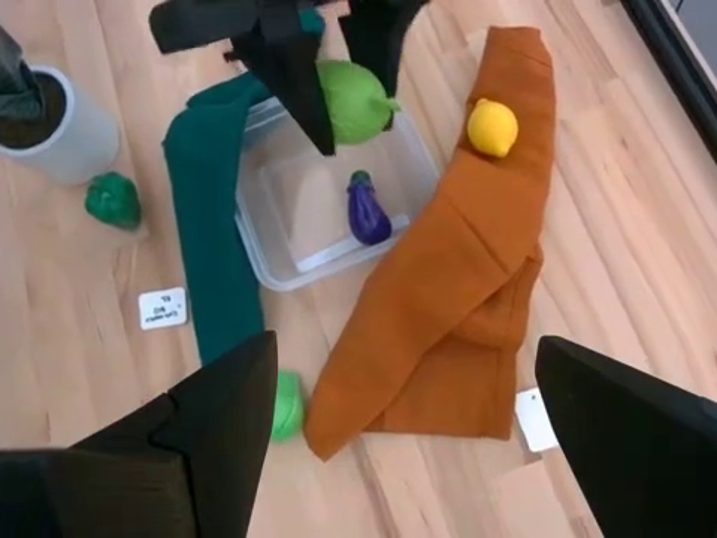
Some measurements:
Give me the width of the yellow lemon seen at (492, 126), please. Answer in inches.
Around 1.8 inches, I'd say.

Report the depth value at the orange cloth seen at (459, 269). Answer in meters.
The camera is 0.388 meters from the orange cloth seen at (459, 269).

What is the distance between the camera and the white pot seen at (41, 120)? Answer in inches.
Depth: 17.7 inches.

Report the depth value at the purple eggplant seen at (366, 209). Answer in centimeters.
Its depth is about 43.3 centimeters.

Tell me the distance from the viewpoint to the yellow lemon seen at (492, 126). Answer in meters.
The depth is 0.434 meters.

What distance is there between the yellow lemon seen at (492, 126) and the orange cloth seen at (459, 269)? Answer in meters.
Somewhere around 0.143 meters.

